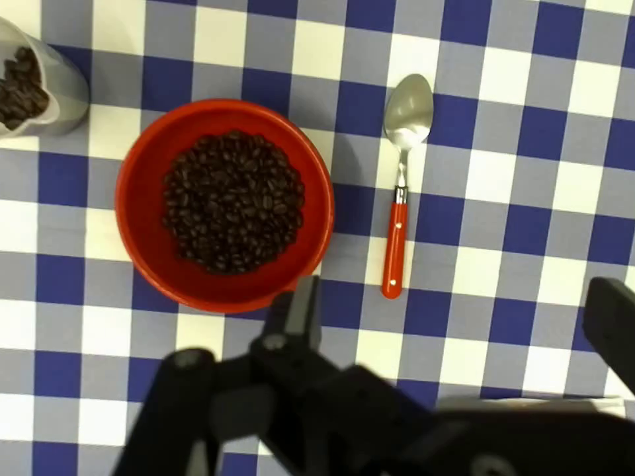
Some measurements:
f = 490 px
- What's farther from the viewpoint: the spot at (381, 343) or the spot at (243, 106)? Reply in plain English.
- It would be the spot at (381, 343).
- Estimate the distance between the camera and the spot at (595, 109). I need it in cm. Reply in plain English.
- Around 40.5 cm.
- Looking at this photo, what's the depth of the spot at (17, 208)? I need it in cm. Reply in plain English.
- 43.1 cm or so.
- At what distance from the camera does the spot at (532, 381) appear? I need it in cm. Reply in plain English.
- I'd say 44.4 cm.
